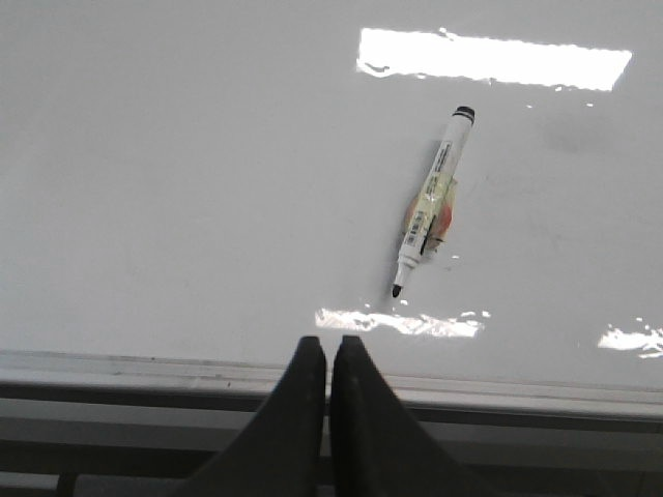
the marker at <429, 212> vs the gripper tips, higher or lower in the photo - higher
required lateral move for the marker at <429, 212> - right
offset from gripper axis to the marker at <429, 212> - right by 7 centimeters, then down by 3 centimeters
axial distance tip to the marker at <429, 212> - 21 centimeters
